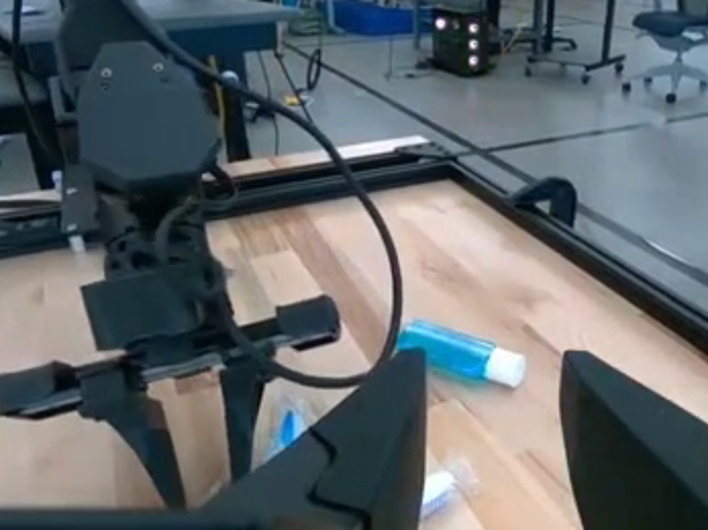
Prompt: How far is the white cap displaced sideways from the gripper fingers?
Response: The arm's lateral step to align the jaws with the white cap is 0.039 metres to the right.

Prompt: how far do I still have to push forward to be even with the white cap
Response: The fingertips would come level with the white cap after a forward move of 0.302 metres.

